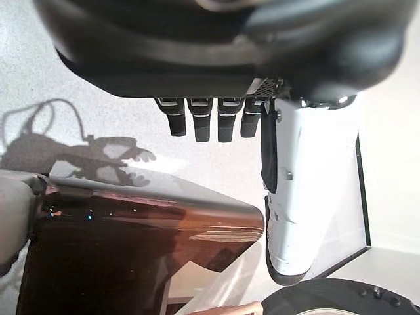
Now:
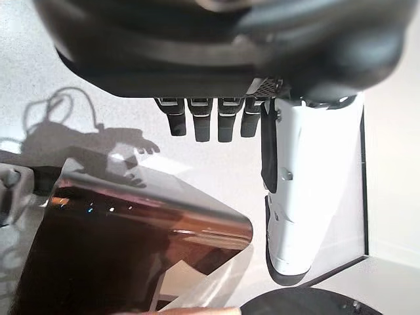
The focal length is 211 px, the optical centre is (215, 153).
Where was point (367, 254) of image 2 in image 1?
[369, 245]
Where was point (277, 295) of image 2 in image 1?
[293, 290]
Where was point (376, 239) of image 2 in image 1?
[377, 229]
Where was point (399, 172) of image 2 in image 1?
[394, 162]
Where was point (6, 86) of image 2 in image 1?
[3, 91]
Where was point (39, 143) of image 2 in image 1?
[40, 149]
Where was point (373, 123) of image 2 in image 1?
[365, 116]
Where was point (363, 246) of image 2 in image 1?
[364, 237]
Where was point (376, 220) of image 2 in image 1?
[375, 211]
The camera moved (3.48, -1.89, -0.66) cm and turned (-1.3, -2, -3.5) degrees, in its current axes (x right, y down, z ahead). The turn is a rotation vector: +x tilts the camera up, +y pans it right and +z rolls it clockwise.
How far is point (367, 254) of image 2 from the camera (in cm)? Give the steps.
In image 1: (369, 245)
Lens distortion: small
Corrected for the turn = (369, 245) rotated by (1.3, 2, 3.5) degrees = (373, 251)
Parallax in x = 373 - 367 = 6 px, too small to triangulate
Depth by eye ≈ 142.0 cm
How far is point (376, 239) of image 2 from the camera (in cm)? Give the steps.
In image 1: (377, 229)
Lens distortion: small
Corrected for the turn = (377, 229) rotated by (1.3, 2, 3.5) degrees = (383, 236)
Parallax in x = 383 - 376 = 7 px, too small to triangulate
Depth by eye ≈ 138.1 cm
